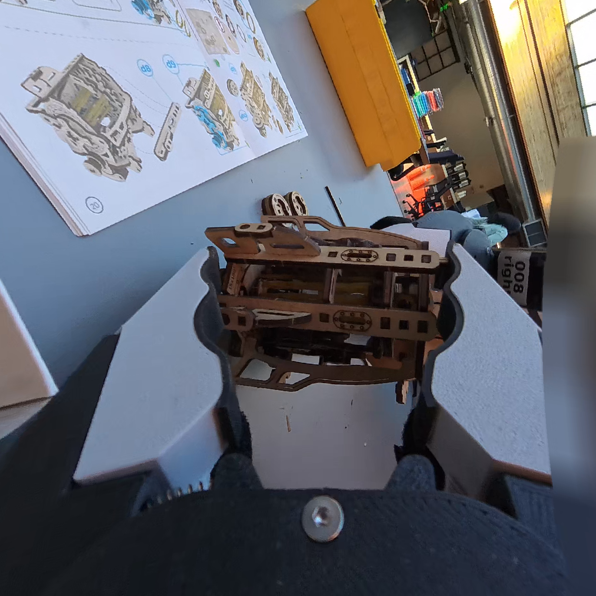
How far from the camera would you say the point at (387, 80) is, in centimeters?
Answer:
52.6cm
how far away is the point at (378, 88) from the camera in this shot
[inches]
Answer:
21.2in
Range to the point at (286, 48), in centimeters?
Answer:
39.1cm
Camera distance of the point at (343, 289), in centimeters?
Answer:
13.6cm
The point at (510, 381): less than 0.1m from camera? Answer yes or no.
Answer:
yes
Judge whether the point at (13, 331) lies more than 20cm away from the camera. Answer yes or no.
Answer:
no
